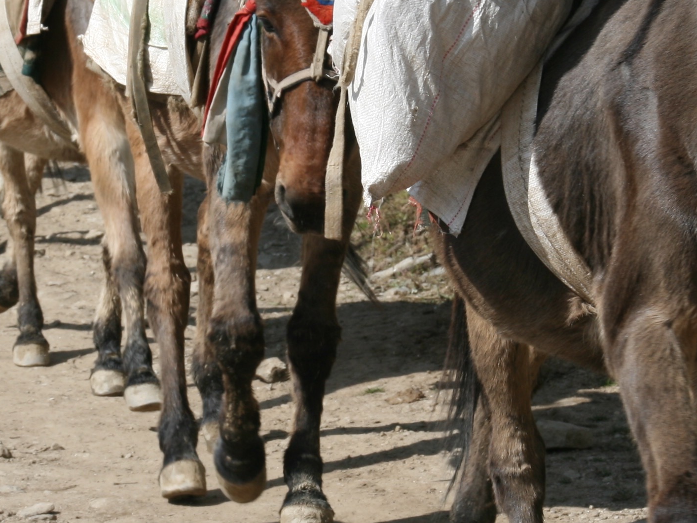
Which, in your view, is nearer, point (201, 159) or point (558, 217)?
point (558, 217)

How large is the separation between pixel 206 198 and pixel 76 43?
34.9 inches

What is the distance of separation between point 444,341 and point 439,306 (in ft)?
1.19

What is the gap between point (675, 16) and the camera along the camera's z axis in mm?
3511

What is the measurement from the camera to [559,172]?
12.1 ft

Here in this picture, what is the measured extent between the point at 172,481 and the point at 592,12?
2892mm

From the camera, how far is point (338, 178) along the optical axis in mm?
4498

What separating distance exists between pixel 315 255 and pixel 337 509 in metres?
1.07

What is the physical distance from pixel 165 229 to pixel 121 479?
3.22 ft

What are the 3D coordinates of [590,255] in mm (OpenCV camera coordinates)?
(546, -16, 3668)

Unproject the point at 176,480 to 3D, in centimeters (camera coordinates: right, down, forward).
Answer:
(-63, 80, 599)

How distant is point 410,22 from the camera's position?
149 inches

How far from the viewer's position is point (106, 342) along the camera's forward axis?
7.52 metres

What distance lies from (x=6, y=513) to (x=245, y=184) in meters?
1.54

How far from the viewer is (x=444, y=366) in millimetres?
5891

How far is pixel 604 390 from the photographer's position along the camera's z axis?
23.4ft

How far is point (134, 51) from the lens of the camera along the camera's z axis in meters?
5.70

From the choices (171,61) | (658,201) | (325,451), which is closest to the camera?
(658,201)

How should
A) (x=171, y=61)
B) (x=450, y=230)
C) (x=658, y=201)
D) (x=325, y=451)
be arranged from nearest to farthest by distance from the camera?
1. (x=658, y=201)
2. (x=450, y=230)
3. (x=171, y=61)
4. (x=325, y=451)

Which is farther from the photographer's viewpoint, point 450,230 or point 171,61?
point 171,61

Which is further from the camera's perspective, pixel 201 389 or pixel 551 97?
pixel 201 389

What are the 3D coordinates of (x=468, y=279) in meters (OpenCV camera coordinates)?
(0.31, 0.04, 4.13)

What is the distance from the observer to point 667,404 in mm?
3360
